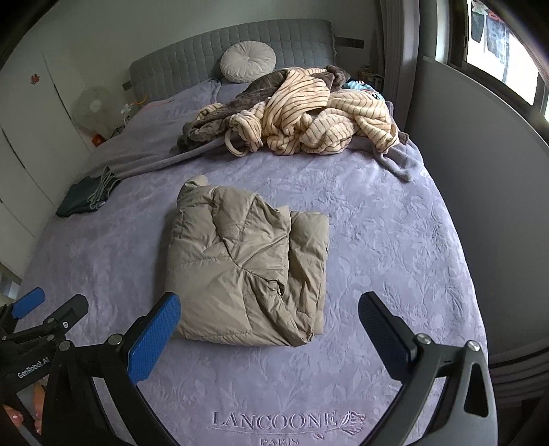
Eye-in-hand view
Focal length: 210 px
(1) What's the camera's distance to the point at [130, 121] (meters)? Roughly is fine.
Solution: 1.21 m
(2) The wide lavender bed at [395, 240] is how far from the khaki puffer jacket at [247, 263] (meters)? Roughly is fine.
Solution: 0.32 m
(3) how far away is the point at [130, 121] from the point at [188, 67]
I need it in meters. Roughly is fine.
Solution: 0.61 m
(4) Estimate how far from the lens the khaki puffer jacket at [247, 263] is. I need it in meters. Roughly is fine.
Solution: 0.33 m
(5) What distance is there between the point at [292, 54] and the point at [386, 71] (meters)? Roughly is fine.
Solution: 0.65 m
